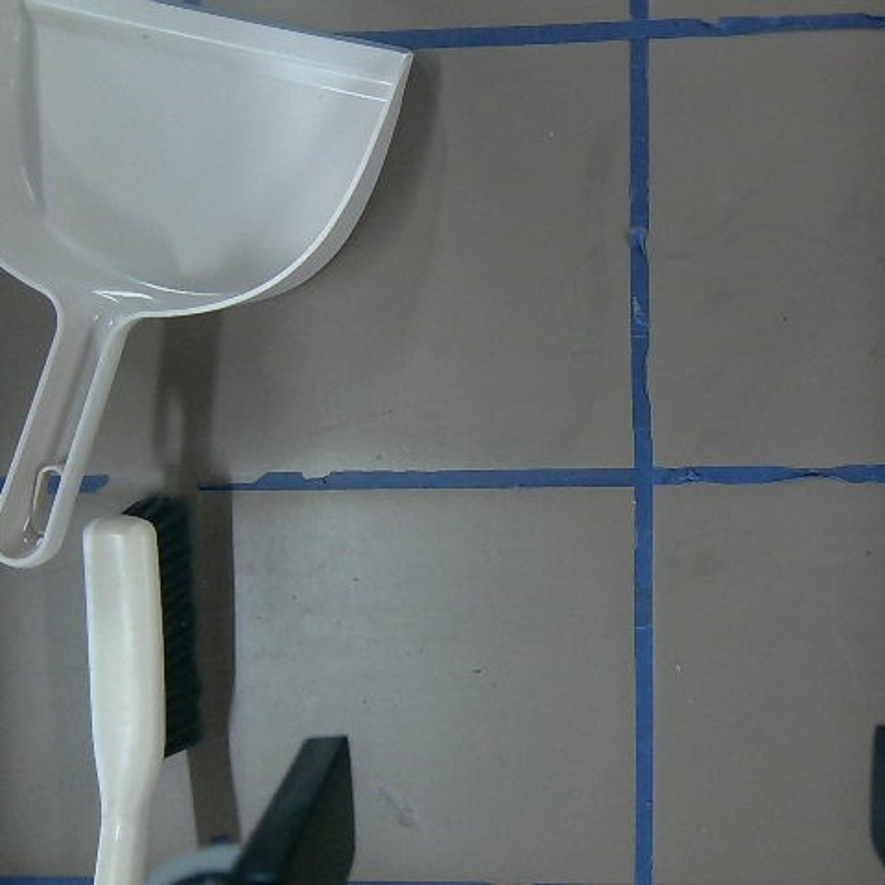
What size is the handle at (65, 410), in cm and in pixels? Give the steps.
Physical size ≈ 12.7 cm
Opposite edges: (16, 567), (96, 311)
Size in pixels = √((96 − 16)² + (567 − 311)²) = 268 px
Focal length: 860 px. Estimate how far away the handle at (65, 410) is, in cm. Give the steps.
Depth = focal length × physical size / size in pixels = 860 × 12.7 / 268 = 40.8 cm
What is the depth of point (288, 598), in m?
0.486
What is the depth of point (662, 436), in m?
0.467
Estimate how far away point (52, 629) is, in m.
0.495
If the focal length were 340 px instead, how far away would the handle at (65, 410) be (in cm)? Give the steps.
Depth = focal length × physical size / size in pixels = 340 × 12.7 / 268 = 16.1 cm
